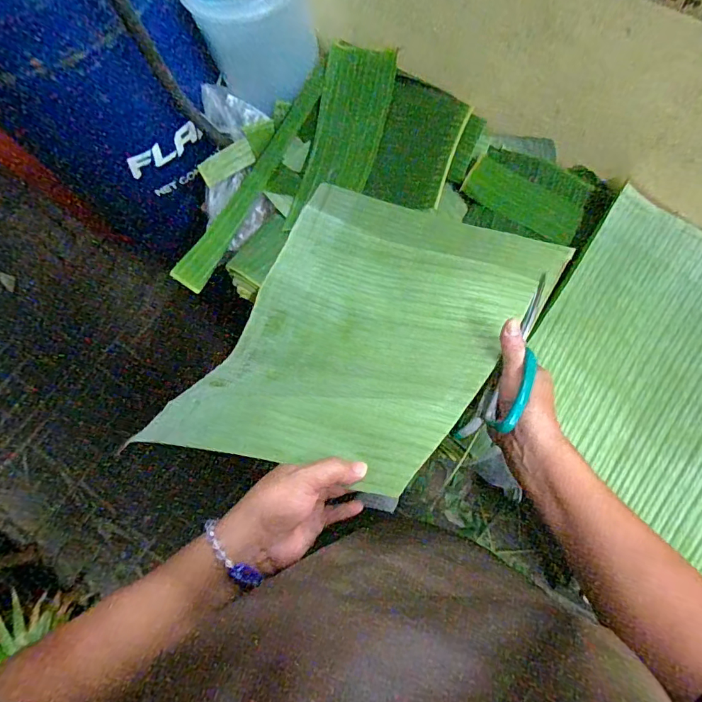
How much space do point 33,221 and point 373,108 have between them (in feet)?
1.617

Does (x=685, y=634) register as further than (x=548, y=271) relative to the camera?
No

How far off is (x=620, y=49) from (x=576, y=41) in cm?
4.7

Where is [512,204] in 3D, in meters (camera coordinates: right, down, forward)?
(0.218, -0.197, 0.598)

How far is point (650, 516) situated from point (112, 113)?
2.849 feet

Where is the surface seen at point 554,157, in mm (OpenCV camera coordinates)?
(284, -268, 612)

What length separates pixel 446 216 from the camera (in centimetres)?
59.8

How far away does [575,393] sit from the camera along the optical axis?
0.536 m

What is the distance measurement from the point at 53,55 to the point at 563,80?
0.600m

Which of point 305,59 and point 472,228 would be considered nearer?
point 472,228

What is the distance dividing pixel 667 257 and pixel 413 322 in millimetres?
342

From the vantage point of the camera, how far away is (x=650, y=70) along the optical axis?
17.59 inches

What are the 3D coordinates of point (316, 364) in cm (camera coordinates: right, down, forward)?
(-3.8, 1.5, 52.7)

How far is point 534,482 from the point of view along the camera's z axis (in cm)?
38.9

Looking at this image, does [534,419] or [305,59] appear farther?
[305,59]

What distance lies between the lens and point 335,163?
0.653 metres

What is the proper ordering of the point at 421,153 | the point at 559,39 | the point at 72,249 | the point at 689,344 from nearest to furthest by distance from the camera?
1. the point at 559,39
2. the point at 689,344
3. the point at 421,153
4. the point at 72,249

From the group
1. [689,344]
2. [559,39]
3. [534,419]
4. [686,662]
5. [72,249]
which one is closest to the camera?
[686,662]

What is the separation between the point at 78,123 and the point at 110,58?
9.3 cm

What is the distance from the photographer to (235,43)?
587 millimetres

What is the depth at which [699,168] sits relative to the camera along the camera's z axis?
0.492 meters

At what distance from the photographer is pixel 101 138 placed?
65.4 cm

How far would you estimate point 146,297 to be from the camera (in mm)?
817
